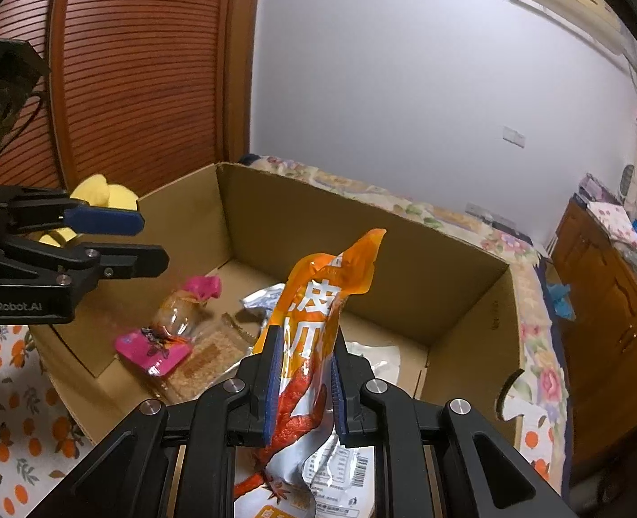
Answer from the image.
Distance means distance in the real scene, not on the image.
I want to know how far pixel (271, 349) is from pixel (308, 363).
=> Looks like 2.0 cm.
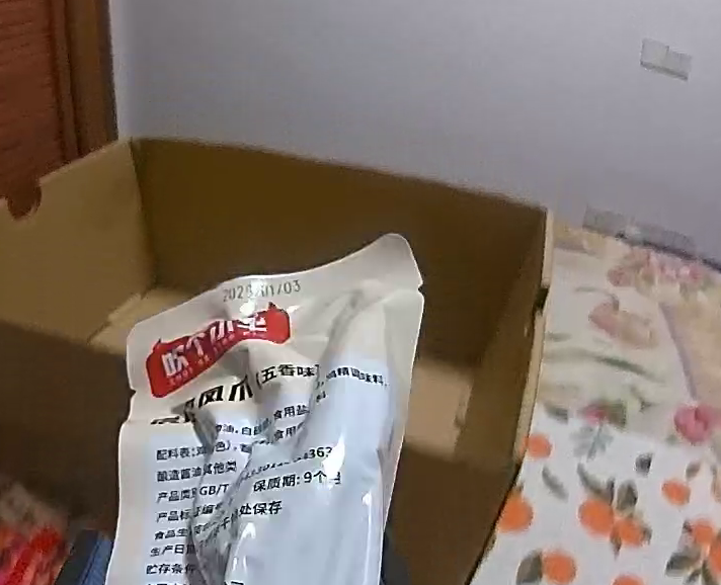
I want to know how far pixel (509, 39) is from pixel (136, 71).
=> Looks like 137.6 cm.
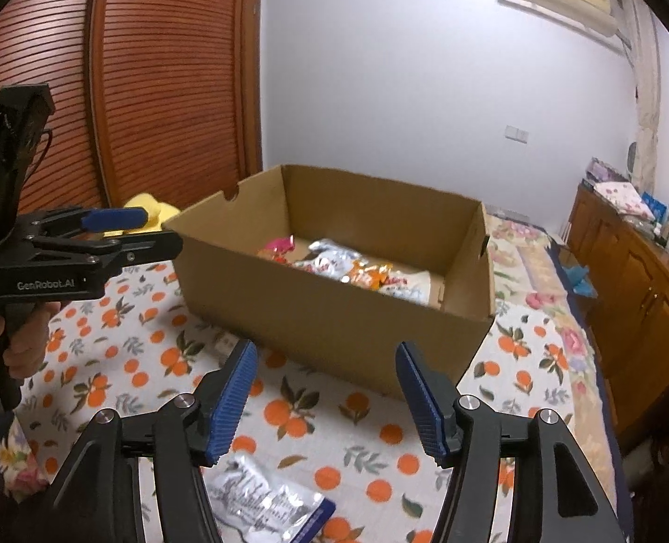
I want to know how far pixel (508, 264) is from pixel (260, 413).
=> Looks like 104.4 cm.
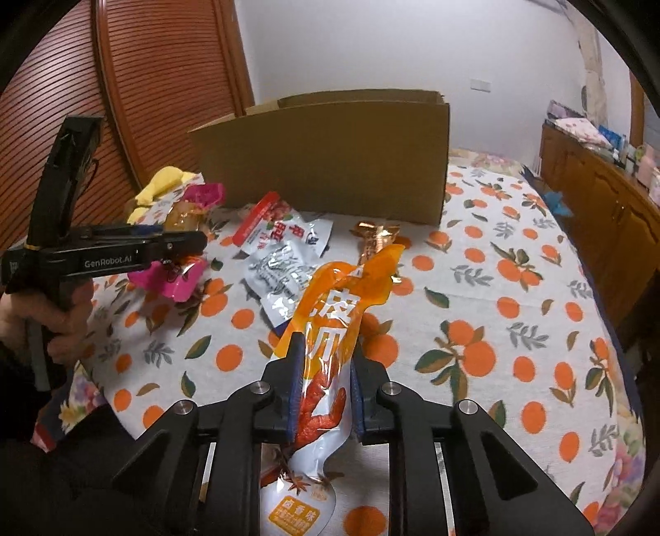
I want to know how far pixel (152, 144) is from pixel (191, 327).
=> Looks like 92.8 cm.
